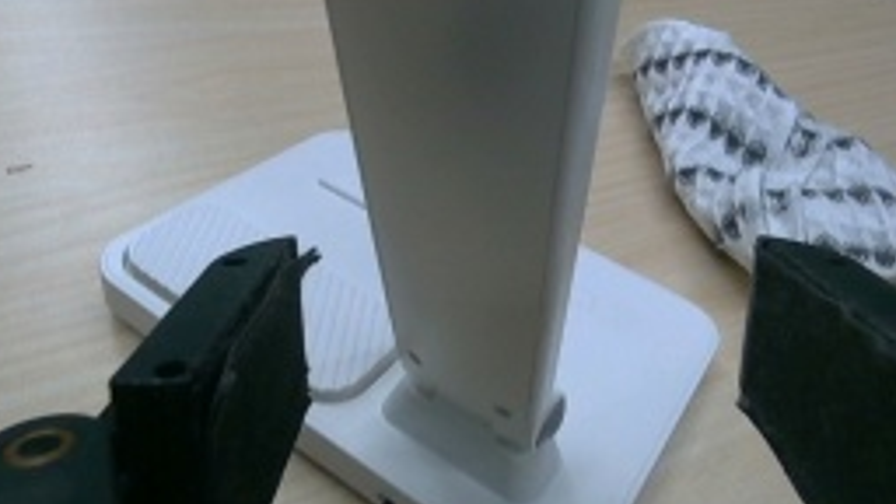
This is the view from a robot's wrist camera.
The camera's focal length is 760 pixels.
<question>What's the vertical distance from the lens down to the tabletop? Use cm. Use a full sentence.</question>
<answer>The camera is 18.7 cm above the tabletop.</answer>
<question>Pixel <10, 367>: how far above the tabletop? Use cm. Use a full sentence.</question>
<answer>Pixel <10, 367> is 0.0 cm above the tabletop.</answer>
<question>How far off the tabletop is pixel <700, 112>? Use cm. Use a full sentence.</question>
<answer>Relative to the tabletop, the height of pixel <700, 112> is 3.3 cm.</answer>
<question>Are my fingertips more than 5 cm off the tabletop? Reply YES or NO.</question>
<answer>YES.</answer>
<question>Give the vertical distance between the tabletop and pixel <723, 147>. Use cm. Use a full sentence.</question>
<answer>Pixel <723, 147> is 2.3 cm above the tabletop.</answer>
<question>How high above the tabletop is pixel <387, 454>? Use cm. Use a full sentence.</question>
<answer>Relative to the tabletop, the height of pixel <387, 454> is 1.6 cm.</answer>
